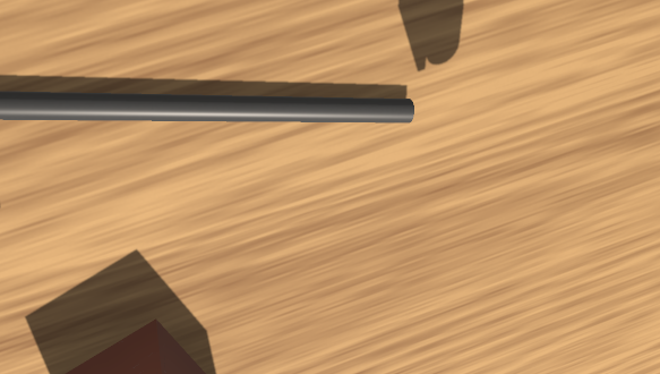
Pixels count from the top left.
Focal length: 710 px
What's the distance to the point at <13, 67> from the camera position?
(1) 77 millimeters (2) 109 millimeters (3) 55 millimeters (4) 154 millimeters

4

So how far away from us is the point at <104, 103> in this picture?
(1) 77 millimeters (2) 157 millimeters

2

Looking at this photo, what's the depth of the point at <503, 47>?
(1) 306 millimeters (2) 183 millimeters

2

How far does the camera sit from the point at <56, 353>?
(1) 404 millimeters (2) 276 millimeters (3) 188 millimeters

3

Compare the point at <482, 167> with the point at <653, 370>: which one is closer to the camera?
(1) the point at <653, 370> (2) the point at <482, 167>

2

